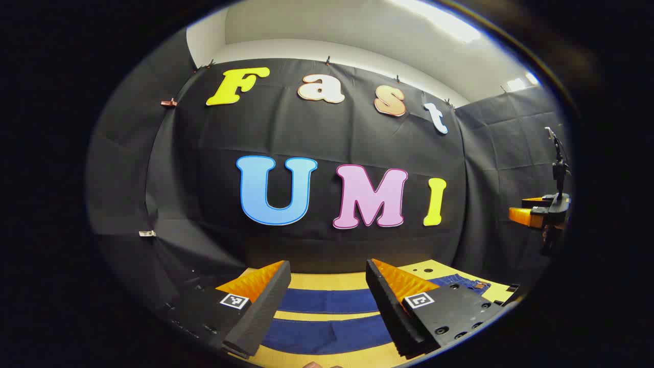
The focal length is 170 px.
Camera distance of the worktop at [327, 280]?
67.9 centimeters
Compute the depth of the jeans at [327, 301] in camera coordinates.
48.9 centimeters
What's the depth to the spot at pixel [260, 117]?
68.3 centimeters
Work out which of the spot at pixel [426, 250] and the spot at pixel [295, 292] is closer to the camera.
the spot at pixel [295, 292]
distance from camera to the spot at pixel [234, 152]?
65.7 centimeters
i need the depth for the spot at pixel [220, 268]
62.6 centimeters
Camera distance of the spot at pixel [331, 213]?
71.3 centimeters
